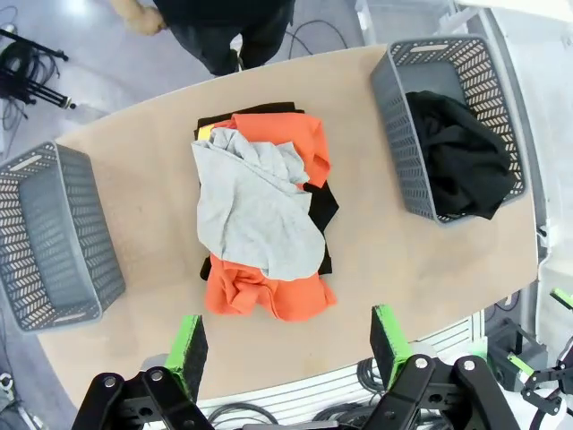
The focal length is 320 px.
Prompt: how far past the black cloth at (324,209) is the spot at (233,26), depth-wise
Measure in mm. Number only.
Response: 96

Prompt: Distance from the spot at (320,66) to the black cloth at (324,209) (mm)? Number only.
Response: 261

Prompt: Tell me the distance between the camera and the spot at (320,66). Measure in mm. Number only.
Response: 547

Prompt: What distance separates the spot at (235,343) from the camera (mm)? Number only.
Response: 580

Prompt: Which object has the greater depth, the spot at (526,45) or the spot at (176,96)?
Response: spot at (526,45)

Prompt: From the camera's point of view, is the spot at (523,231) more than 280 mm away?
Response: Yep

Prompt: What distance is the spot at (200,104) from the camera at (mm)? Number only.
Response: 539

